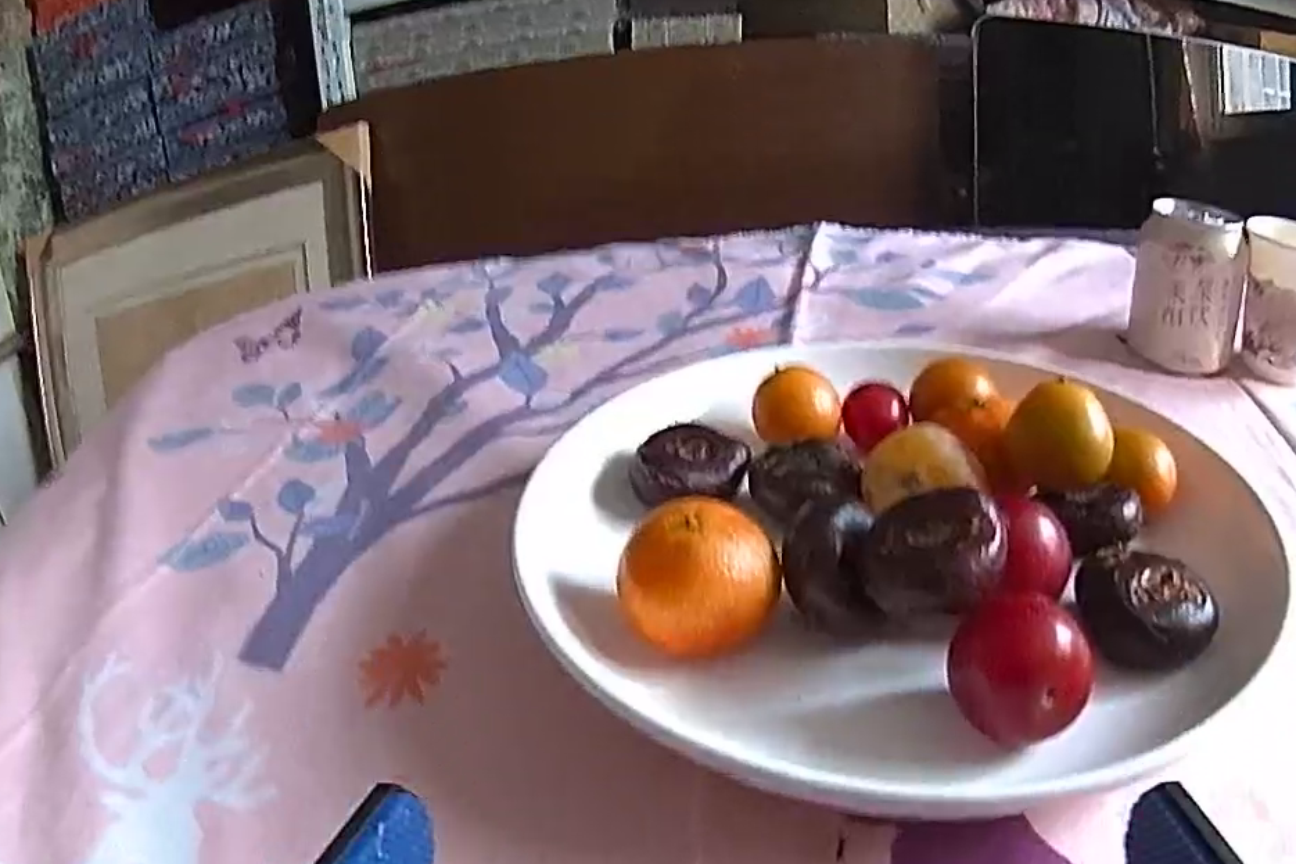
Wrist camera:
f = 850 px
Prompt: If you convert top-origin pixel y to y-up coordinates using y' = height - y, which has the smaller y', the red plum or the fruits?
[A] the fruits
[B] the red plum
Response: [B]

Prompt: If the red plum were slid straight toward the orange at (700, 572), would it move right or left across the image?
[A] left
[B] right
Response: [A]

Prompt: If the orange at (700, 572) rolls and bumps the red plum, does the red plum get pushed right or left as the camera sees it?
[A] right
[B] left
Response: [A]

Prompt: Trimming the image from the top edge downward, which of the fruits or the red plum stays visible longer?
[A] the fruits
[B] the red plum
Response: [B]

